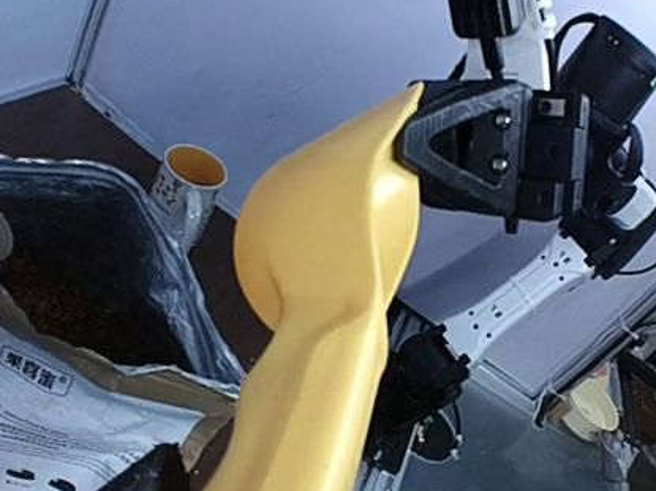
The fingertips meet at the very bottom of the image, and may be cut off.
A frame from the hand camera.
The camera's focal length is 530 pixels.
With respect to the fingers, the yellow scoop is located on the left.
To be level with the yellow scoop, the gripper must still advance 0.6 in.
